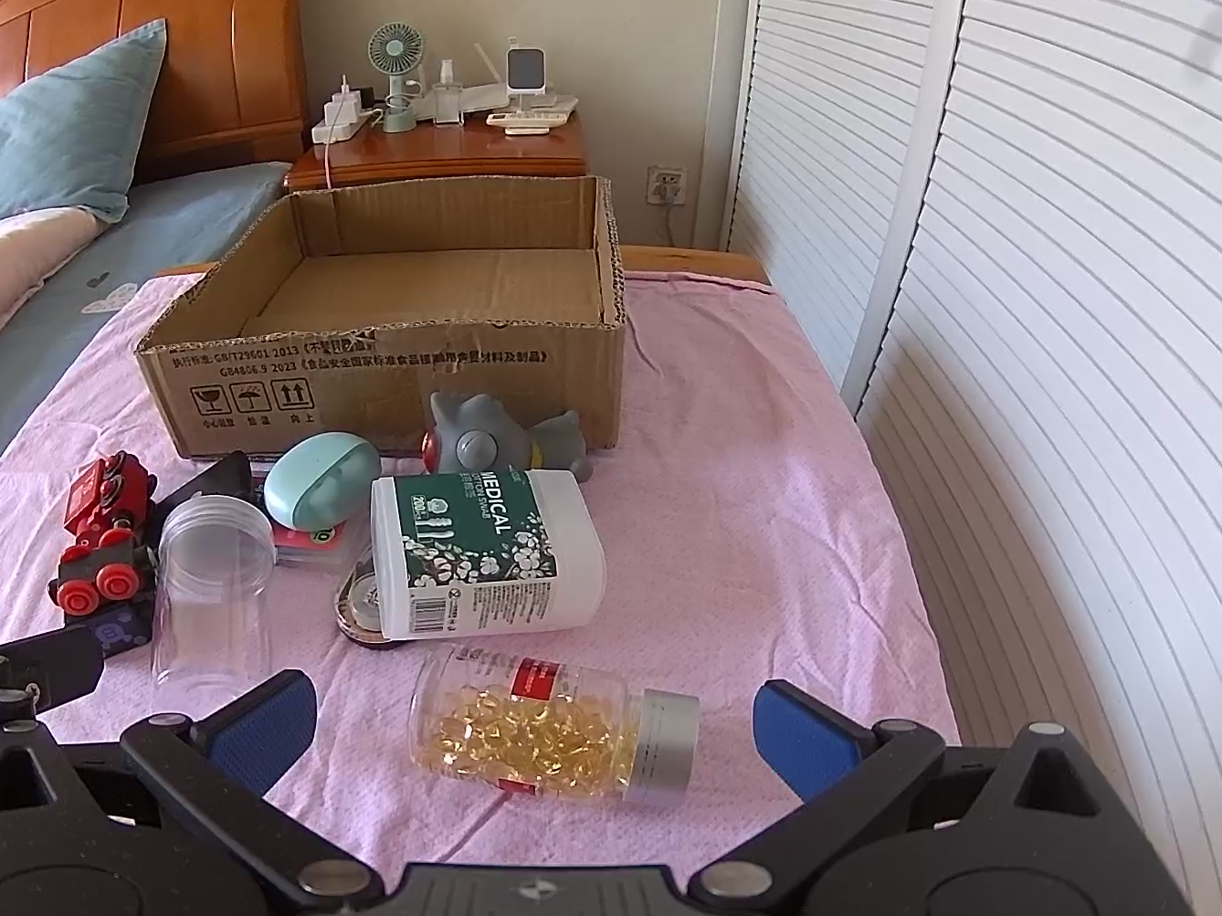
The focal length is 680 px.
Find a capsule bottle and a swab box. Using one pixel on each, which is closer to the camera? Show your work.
Capsule bottle: at (553, 733), depth: about 20.6 cm
Swab box: at (482, 550), depth: about 24.4 cm
Compare the depths: 20.6 < 24.4
Closer: capsule bottle
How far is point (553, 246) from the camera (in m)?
0.505
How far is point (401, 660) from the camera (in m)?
0.269
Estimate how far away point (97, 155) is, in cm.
81.3
